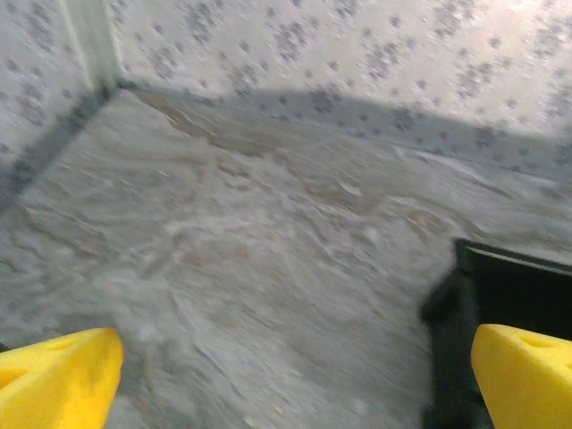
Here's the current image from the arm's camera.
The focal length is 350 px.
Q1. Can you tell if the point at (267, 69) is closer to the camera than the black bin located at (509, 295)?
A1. No

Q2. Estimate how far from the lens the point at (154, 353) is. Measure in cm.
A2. 27.2 centimetres

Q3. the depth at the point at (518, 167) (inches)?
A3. 19.9 inches

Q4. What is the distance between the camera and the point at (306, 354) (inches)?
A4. 11.3 inches

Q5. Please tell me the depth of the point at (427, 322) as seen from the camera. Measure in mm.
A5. 315 millimetres

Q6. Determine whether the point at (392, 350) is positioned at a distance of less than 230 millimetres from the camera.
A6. No

